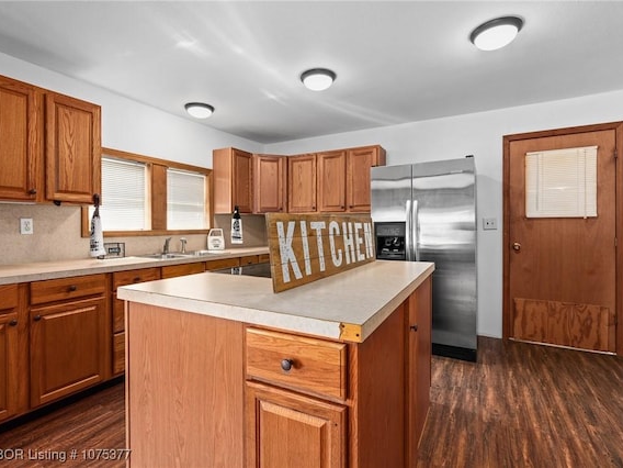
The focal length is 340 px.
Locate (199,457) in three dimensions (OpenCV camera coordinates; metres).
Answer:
(-0.37, 0.73, 1.10)

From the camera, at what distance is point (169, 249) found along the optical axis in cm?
360

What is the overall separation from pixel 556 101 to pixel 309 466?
3873 mm

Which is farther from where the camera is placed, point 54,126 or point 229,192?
point 229,192

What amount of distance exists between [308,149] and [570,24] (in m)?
3.06

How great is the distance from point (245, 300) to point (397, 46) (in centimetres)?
209

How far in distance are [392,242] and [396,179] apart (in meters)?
0.63

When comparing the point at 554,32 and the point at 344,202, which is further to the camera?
the point at 344,202

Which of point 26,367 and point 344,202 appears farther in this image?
point 344,202

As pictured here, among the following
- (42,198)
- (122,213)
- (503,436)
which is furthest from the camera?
(122,213)

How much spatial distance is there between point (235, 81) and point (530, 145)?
2.92m

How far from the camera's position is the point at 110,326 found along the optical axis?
7.95 ft

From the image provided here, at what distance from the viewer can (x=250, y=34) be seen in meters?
2.15

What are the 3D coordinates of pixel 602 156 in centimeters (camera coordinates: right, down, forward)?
(270, -72, 314)

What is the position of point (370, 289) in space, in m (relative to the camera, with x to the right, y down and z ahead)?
(0.21, 0.20, 1.22)

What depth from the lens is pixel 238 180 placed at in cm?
411

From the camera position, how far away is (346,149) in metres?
4.00

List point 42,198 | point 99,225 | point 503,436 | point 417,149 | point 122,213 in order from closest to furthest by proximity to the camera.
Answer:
point 503,436 → point 42,198 → point 99,225 → point 122,213 → point 417,149

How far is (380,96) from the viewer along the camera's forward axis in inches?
125

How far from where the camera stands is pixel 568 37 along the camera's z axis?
220 cm

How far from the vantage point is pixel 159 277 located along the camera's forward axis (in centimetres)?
272

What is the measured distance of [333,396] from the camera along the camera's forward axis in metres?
0.85

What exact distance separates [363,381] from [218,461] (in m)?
0.57
